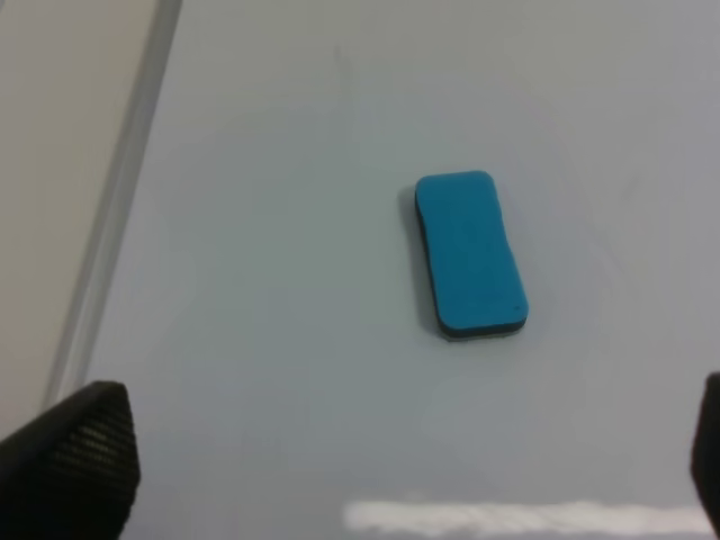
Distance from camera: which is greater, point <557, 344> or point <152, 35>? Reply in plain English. That's point <152, 35>.
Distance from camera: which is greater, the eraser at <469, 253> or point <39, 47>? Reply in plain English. That's point <39, 47>.
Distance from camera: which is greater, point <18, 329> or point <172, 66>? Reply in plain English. That's point <172, 66>.
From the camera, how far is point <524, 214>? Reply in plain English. Maybe 411 mm.
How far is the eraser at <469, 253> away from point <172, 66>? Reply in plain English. ~246 mm
